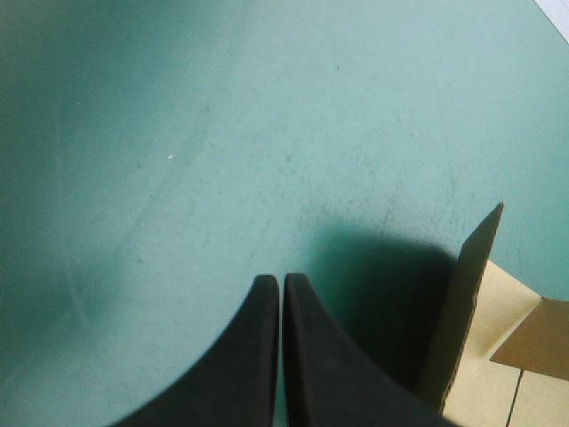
Prompt: From the camera's point of view, is the spot at pixel <175, 203> or the spot at pixel <511, 256> farther away?
Response: spot at pixel <511, 256>

Prompt: From the camera's point of view, is the spot at pixel <292, 16> or the spot at pixel <517, 81> farther away?
Response: spot at pixel <517, 81>

Prompt: Tell me the distance from the camera to the spot at pixel <548, 133>. Give it in inches.
Response: 17.3

